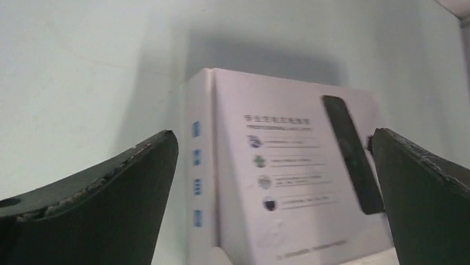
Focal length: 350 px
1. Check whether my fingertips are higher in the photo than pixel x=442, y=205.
yes
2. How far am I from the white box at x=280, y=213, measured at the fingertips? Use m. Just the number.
0.171
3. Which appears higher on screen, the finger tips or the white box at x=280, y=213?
the finger tips
